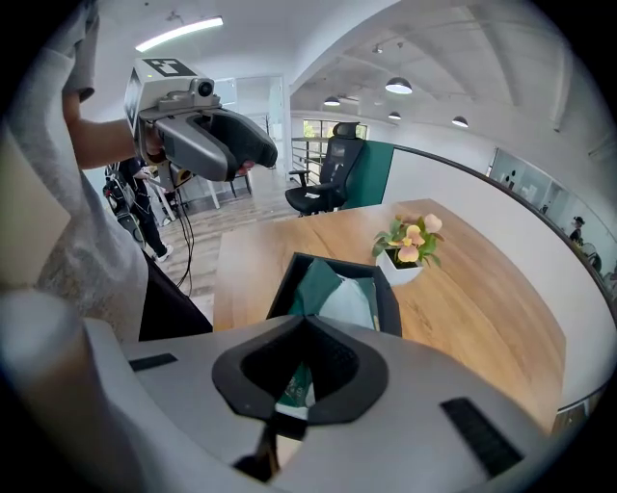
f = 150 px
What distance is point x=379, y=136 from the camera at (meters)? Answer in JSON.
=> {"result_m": 4.81}
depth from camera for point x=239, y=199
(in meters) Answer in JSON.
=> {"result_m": 2.50}
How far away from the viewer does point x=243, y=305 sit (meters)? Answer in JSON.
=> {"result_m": 0.24}
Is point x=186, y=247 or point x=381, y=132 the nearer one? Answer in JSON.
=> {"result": "point x=186, y=247"}
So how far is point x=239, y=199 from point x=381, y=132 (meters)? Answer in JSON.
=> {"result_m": 6.00}
